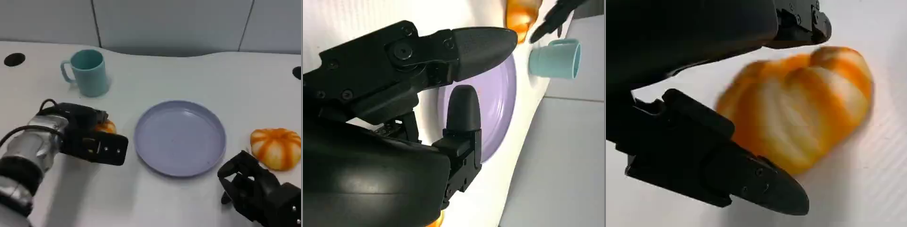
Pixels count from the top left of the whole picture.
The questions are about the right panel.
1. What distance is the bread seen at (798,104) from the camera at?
about 14.5 centimetres
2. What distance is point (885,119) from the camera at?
about 15.4 centimetres
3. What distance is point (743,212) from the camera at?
about 17.6 centimetres
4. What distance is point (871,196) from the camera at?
about 13.5 centimetres
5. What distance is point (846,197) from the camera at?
about 14.3 centimetres
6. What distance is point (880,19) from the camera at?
about 20.2 centimetres
